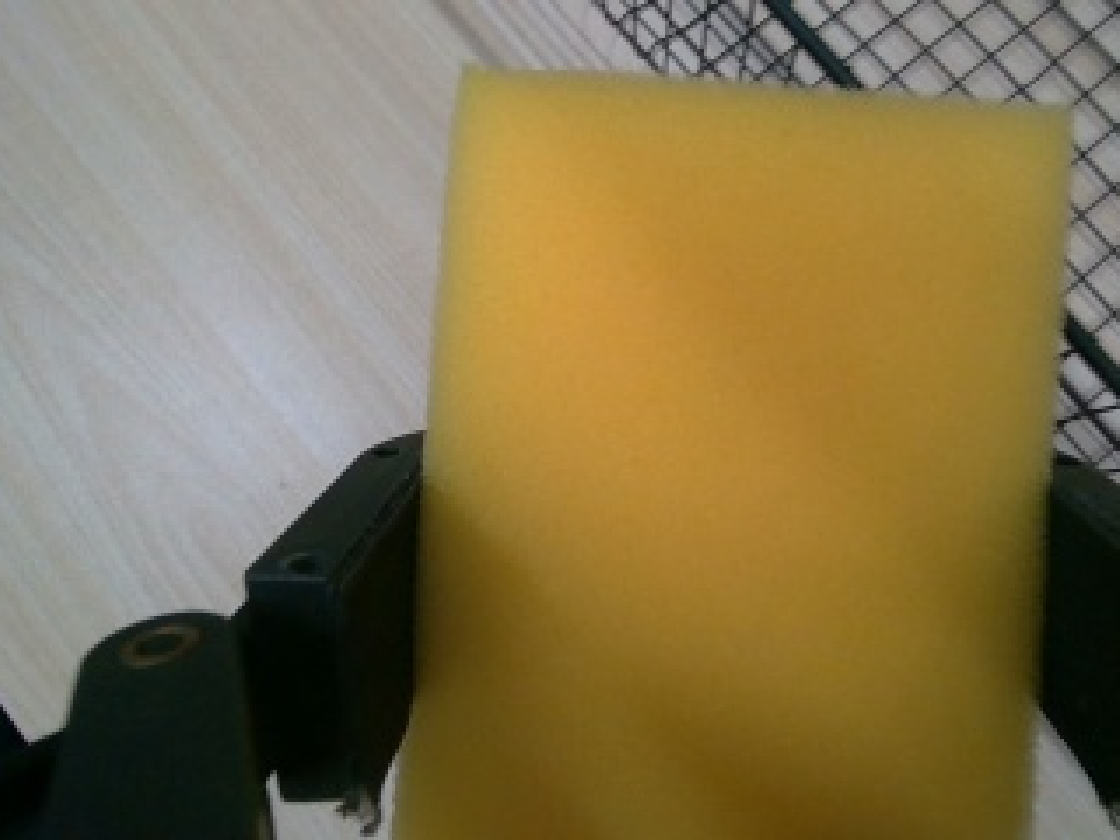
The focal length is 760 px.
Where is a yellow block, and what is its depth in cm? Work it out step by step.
Position in the image: (747, 327)
Edge pixels: (430, 452), (1045, 492)
Span in pixels = √((1045 − 430)² + (492 − 452)²) = 616 px
Actual span ≈ 6.6 cm
Distance from the camera = focal length × actual span ÷ span in pixels = 760 × 6.6 ÷ 616 = 8.1 cm
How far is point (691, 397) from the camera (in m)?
0.079
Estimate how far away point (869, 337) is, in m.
0.079
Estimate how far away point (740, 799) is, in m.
0.079
